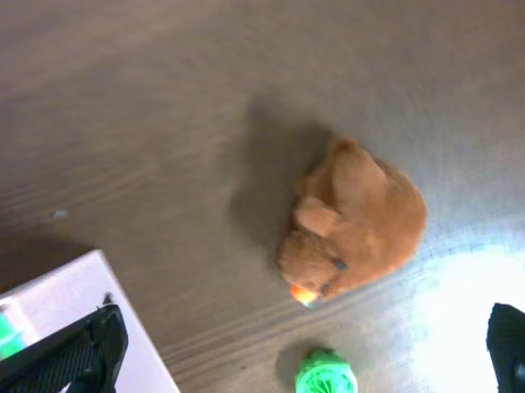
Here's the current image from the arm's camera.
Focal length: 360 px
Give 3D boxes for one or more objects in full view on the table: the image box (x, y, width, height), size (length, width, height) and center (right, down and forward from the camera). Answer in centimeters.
1. brown plush toy: [279, 139, 149, 166]; [11.4, 8.3, 7.9]; [5.7, 2.7, 25.8] cm

